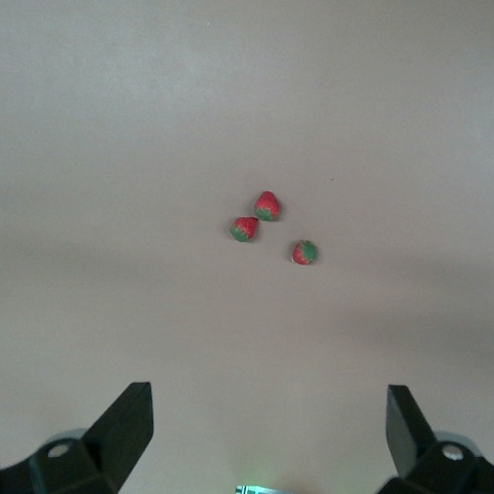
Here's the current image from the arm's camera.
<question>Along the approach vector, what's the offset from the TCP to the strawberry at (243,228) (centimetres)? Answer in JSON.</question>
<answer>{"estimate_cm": 36.5}</answer>
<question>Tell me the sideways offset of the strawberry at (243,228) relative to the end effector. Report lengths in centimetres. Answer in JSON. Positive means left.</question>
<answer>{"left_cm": 6.0}</answer>
